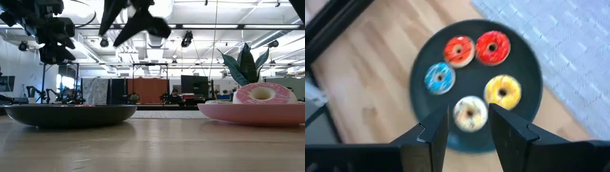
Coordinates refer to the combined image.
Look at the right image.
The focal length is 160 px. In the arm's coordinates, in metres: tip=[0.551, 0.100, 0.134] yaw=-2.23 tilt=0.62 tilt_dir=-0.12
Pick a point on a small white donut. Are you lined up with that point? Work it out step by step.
Small white donut: pixel (471, 114)
Going straight down, the gripper lands at: (495, 112)
Gap right in the image ≈ -0.032 m
Gap up in the image ≈ -0.003 m
Image right, in the arm's axes = (cos(yaw), sin(yaw)) = (cos(-2.23), sin(-2.23)) = (-0.612, -0.790)
Image up, in the arm's axes = (-sin(yaw), cos(yaw)) = (0.790, -0.612)
Move = gap right × image right + gap up × image up = -0.032 × (-0.612, -0.790) + (-0.003) × (0.790, -0.612) = (0.017, 0.027) m
New position = tip + move = (0.551, 0.100) + (0.017, 0.027) = (0.568, 0.127) m
Length of the move = √(0.017² + 0.027²) = 0.032 m
Lined up (within 0.02 m)? 0.032 ≥ 0.02, so no
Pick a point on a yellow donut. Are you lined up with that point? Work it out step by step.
Yellow donut: pixel (502, 91)
Going straight down, the gripper lands at: (495, 112)
Gap right in the image ≈ 0.014 m
Gap up in the image ≈ 0.028 m
Image right, in the arm's axes = (cos(yaw), sin(yaw)) = (cos(-2.23), sin(-2.23)) = (-0.612, -0.790)
Image up, in the arm's axes = (-sin(yaw), cos(yaw)) = (0.790, -0.612)
Move = gap right × image right + gap up × image up = 0.014 × (-0.612, -0.790) + 0.028 × (0.790, -0.612) = (0.014, -0.028) m
New position = tip + move = (0.551, 0.100) + (0.014, -0.028) = (0.565, 0.072) m
Length of the move = √(0.014² + (-0.028)²) = 0.031 m
Lined up (within 0.02 m)? 0.031 ≥ 0.02, so no
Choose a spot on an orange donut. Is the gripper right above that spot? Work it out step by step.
Orange donut: pixel (459, 50)
Going straight down, the gripper lands at: (495, 112)
Gap right in the image ≈ -0.048 m
Gap up in the image ≈ 0.094 m
Image right, in the arm's axes = (cos(yaw), sin(yaw)) = (cos(-2.23), sin(-2.23)) = (-0.612, -0.790)
Image up, in the arm's axes = (-sin(yaw), cos(yaw)) = (0.790, -0.612)
Move = gap right × image right + gap up × image up = -0.048 × (-0.612, -0.790) + 0.094 × (0.790, -0.612) = (0.104, -0.020) m
New position = tip + move = (0.551, 0.100) + (0.104, -0.020) = (0.655, 0.080) m
Length of the move = √(0.104² + (-0.020)²) = 0.106 m
Lined up (within 0.02 m)? 0.106 ≥ 0.02, so no
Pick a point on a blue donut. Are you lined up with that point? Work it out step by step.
Blue donut: pixel (439, 79)
Going straight down, the gripper lands at: (495, 112)
Gap right in the image ≈ -0.081 m
Gap up in the image ≈ 0.050 m
Image right, in the arm's axes = (cos(yaw), sin(yaw)) = (cos(-2.23), sin(-2.23)) = (-0.612, -0.790)
Image up, in the arm's axes = (-sin(yaw), cos(yaw)) = (0.790, -0.612)
Move = gap right × image right + gap up × image up = -0.081 × (-0.612, -0.790) + 0.050 × (0.790, -0.612) = (0.089, 0.033) m
New position = tip + move = (0.551, 0.100) + (0.089, 0.033) = (0.640, 0.133) m
Length of the move = √(0.089² + 0.033²) = 0.095 m
Lined up (within 0.02 m)? 0.095 ≥ 0.02, so no
